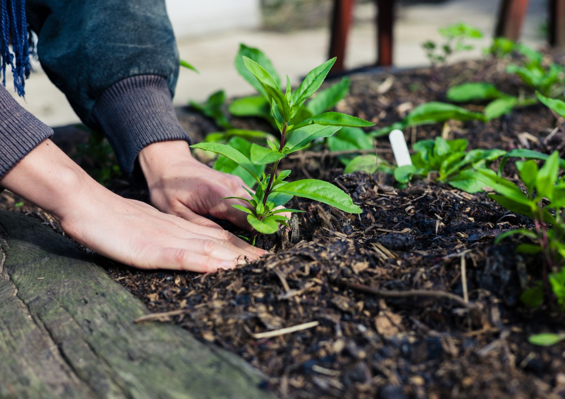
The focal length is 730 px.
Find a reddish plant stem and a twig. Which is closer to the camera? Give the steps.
Reddish plant stem: pixel (270, 178), depth ~ 68.3 cm
Twig: pixel (407, 293), depth ~ 60.3 cm
Compare the depths: 60.3 < 68.3
Answer: twig
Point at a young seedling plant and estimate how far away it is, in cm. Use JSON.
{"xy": [286, 145], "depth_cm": 67.6}
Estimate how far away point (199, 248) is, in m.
0.689
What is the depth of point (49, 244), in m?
0.749
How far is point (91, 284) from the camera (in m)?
0.668
